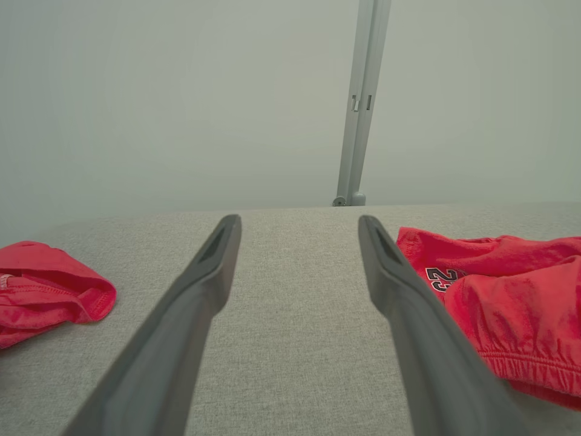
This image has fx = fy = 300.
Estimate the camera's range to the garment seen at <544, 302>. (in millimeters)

About 199 millimeters

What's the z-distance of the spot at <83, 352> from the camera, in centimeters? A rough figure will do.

About 25 centimeters

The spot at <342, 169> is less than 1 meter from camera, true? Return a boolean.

True

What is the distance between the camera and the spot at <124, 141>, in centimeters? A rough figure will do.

About 66 centimeters

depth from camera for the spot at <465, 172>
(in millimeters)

About 826 millimeters

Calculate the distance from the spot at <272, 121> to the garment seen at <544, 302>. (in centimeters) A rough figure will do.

About 60 centimeters

